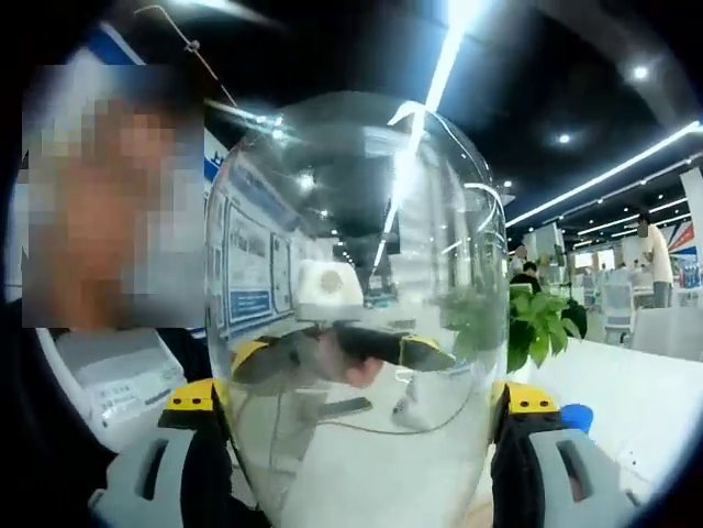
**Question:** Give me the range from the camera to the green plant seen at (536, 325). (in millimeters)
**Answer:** 406 millimeters.

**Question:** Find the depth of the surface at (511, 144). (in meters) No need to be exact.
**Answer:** 2.20 meters.

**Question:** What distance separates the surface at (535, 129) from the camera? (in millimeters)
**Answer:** 1783 millimeters.

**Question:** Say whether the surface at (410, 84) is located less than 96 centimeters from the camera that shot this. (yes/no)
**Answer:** No.

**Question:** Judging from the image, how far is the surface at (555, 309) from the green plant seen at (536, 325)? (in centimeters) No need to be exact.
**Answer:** 9 centimeters.

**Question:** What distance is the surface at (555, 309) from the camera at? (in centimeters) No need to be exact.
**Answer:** 42 centimeters.

